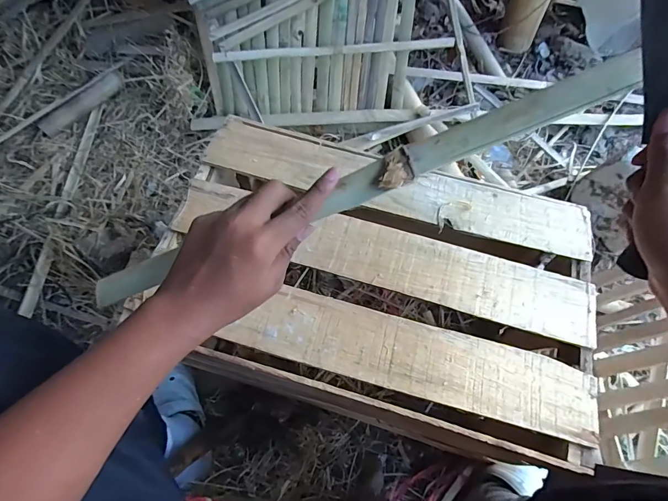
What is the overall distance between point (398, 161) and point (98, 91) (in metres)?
1.018

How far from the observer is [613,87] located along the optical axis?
28.7 centimetres

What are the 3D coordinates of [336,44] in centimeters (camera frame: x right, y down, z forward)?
(0.6, -47.1, 89.5)

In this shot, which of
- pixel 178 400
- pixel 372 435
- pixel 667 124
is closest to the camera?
pixel 667 124

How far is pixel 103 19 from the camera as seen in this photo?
3.380ft

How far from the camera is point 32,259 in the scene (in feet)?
2.779

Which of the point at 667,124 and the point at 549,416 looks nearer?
the point at 667,124

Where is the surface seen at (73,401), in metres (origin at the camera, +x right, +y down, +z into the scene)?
(-0.185, 0.107, 0.277)

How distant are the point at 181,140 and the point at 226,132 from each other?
0.426 m

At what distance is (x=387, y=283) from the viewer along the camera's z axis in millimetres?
526

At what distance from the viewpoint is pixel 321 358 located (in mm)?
479

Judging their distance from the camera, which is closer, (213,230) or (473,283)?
(213,230)

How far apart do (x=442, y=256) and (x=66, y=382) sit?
0.441m

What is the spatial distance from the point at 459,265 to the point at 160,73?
864 mm

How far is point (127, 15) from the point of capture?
1.055 m

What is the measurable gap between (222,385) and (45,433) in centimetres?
51.5

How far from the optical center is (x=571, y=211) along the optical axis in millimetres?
588

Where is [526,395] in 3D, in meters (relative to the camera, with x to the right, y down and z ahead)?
(0.232, 0.174, 0.470)

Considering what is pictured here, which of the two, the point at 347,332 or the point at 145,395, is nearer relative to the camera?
the point at 145,395

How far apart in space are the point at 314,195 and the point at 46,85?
41.92 inches

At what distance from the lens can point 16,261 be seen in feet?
2.835

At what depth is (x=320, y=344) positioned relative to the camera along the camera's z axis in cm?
48.5

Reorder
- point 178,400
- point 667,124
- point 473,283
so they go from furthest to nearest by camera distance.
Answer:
1. point 178,400
2. point 473,283
3. point 667,124
